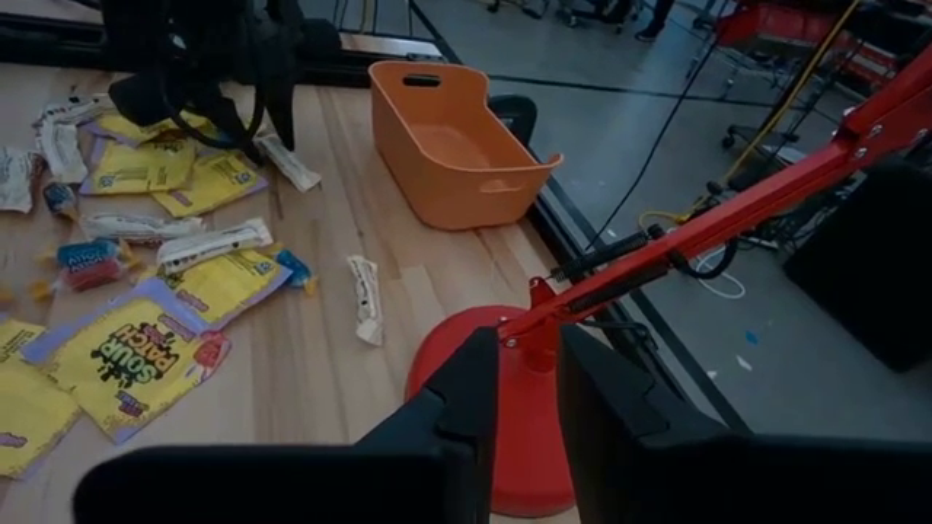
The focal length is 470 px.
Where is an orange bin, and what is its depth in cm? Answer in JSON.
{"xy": [471, 176], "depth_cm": 39.4}
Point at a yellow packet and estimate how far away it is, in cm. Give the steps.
Location: (224, 179)
Endpoints: (159, 203), (248, 166)
Span in the image = √((248 − 159)² + (203 − 166)²) = 96 px
Physical span ≈ 7.7 cm
Depth = focal length × physical span / span in the image = 470 × 7.7 / 96 = 37.7 cm
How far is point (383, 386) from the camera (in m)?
0.317
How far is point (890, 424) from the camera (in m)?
1.606
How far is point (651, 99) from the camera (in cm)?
343.4
